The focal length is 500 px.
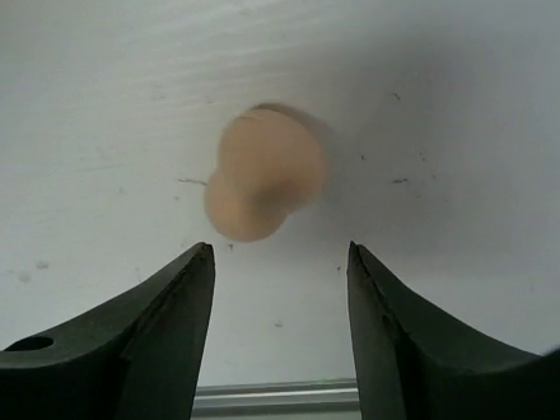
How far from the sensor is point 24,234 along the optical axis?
0.242 metres

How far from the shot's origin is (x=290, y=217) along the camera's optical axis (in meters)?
0.217

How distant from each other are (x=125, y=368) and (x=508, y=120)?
159mm

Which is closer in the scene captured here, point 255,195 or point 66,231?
point 255,195

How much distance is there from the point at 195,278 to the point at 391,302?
0.048m

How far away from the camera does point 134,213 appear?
8.89 inches

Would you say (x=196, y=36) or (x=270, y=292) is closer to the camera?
(x=196, y=36)

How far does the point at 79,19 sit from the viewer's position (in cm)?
17.4

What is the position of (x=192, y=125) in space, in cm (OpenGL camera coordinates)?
(-3.4, 3.3, -19.5)

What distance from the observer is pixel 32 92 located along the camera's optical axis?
194 mm

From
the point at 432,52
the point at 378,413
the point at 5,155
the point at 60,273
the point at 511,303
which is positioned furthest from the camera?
the point at 60,273

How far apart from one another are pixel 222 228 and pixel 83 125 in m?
0.071

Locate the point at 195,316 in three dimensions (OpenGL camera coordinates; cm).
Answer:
(-2.0, -2.6, -12.2)

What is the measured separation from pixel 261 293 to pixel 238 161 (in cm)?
9.3

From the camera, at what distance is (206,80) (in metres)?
0.183

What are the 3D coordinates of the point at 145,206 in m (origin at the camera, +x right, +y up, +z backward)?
(-0.059, 0.001, -0.223)

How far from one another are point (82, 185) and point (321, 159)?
0.106 m

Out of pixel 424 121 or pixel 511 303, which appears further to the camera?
pixel 511 303

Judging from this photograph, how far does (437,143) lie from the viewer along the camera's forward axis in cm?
18.7

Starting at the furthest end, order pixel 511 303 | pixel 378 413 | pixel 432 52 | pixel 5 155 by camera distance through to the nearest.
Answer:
pixel 511 303 → pixel 5 155 → pixel 432 52 → pixel 378 413

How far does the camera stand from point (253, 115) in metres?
0.183

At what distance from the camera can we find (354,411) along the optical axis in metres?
0.300
